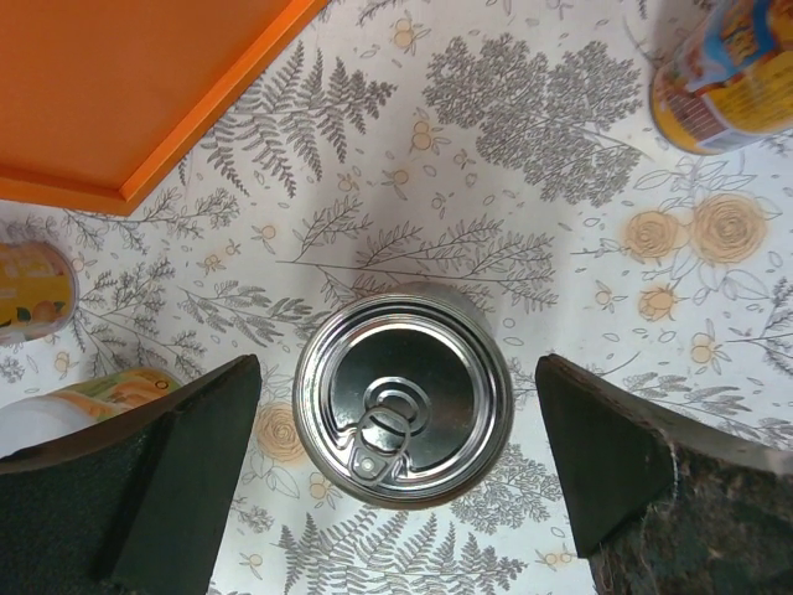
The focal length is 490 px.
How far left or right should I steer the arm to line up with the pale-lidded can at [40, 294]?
21.7 cm to the left, roughly.
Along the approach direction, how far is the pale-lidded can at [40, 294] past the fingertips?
10.7 cm.
